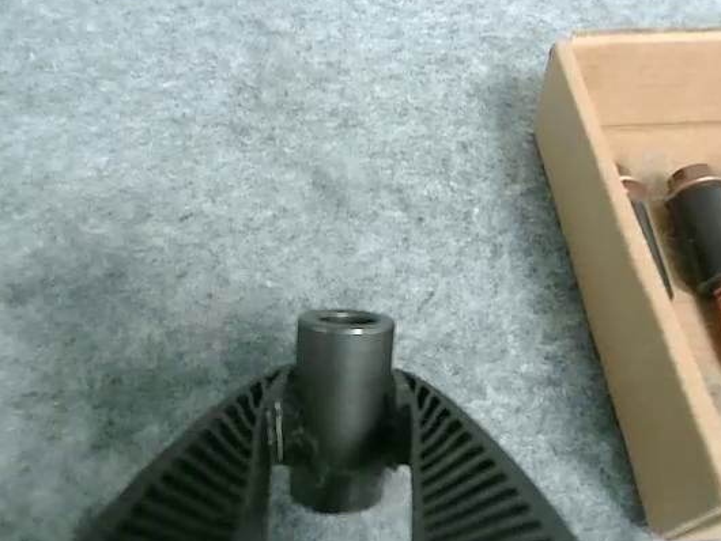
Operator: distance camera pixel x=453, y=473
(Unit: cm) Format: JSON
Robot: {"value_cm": 9.5}
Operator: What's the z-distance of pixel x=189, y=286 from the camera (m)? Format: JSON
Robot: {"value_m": 0.195}
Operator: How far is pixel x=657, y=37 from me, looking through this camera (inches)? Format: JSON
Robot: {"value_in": 8.2}
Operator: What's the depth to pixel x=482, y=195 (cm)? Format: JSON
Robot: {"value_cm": 21.9}
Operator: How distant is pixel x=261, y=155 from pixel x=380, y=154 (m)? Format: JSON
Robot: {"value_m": 0.044}
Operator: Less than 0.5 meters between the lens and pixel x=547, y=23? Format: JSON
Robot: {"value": true}
